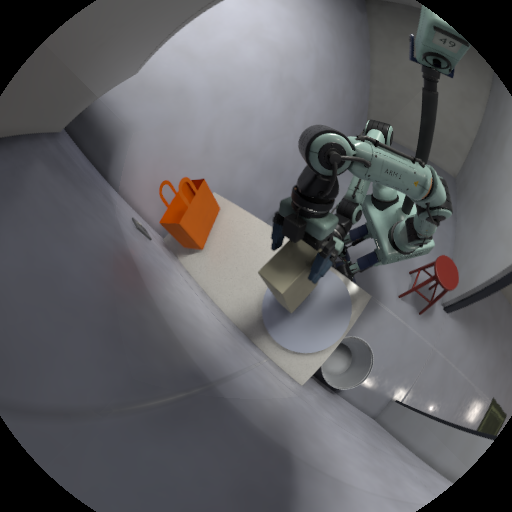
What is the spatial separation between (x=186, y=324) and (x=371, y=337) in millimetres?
1378

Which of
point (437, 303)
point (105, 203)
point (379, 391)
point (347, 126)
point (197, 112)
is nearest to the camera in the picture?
point (105, 203)

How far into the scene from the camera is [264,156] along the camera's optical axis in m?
1.250

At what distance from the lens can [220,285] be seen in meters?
0.747

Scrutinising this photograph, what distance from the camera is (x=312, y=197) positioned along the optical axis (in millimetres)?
240

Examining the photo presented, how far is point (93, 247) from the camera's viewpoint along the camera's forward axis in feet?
0.586

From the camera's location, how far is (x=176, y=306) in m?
0.317

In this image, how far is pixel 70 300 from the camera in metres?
0.087

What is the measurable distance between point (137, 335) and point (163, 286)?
0.217m

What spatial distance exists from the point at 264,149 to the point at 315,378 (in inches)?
66.66

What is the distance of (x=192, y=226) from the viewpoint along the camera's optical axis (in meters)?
0.747

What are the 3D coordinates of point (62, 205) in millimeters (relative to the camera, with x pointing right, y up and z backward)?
(-274, 71, -144)

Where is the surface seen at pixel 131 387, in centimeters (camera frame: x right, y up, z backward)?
(-8.7, -9.2, -8.2)

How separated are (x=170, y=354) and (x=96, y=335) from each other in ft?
0.303

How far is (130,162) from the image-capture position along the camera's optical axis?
2.076ft

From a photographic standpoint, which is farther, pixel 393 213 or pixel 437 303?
pixel 437 303

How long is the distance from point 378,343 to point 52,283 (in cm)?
160.0

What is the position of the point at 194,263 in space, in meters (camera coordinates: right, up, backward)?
(-0.292, -0.036, -0.829)

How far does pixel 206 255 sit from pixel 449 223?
2.636 m

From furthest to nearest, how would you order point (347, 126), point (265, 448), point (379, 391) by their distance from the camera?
1. point (347, 126)
2. point (379, 391)
3. point (265, 448)

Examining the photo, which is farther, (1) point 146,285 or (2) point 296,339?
(2) point 296,339

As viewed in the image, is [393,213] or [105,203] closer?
[105,203]

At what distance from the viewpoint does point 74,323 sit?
7.7 cm
